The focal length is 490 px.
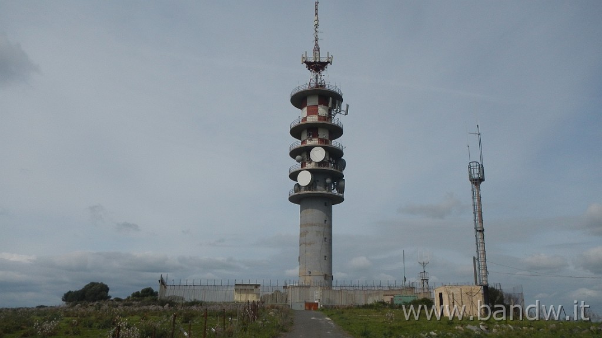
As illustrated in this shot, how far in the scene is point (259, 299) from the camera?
5503cm

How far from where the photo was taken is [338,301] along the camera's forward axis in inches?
2227

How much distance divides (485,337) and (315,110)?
1723 inches

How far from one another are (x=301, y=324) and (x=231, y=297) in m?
25.2

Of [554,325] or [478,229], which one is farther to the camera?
[478,229]

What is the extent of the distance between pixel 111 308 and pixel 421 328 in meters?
28.4

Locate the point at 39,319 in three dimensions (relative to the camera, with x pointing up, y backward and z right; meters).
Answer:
(-9.54, -30.80, -16.54)

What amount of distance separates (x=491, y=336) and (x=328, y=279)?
3589cm

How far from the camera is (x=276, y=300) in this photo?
183 ft

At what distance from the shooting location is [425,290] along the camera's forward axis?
61219 mm

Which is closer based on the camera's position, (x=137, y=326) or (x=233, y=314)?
(x=137, y=326)

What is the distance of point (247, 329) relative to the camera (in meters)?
24.2

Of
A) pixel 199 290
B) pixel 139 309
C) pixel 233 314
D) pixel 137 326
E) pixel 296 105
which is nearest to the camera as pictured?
pixel 137 326

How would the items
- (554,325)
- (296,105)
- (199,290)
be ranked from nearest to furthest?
(554,325) < (199,290) < (296,105)

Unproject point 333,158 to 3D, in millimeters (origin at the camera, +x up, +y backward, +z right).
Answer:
(1353, -64000, 4214)

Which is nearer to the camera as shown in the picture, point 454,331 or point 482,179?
point 454,331

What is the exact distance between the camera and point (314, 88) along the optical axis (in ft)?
208

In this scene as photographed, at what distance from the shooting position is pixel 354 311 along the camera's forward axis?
46000mm

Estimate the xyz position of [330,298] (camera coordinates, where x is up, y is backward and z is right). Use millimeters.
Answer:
(-15060, -56281, 3434)

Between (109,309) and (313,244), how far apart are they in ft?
83.4

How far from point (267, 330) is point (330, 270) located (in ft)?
115

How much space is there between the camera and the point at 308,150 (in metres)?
62.6

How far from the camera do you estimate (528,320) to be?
3378 centimetres
